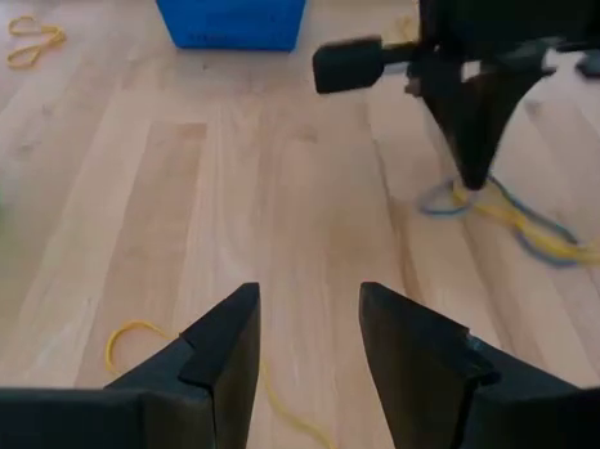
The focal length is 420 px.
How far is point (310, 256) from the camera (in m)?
0.273
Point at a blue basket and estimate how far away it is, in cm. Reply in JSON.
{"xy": [246, 25], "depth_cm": 40.6}
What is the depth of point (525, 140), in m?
0.341
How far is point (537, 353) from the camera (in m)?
0.230
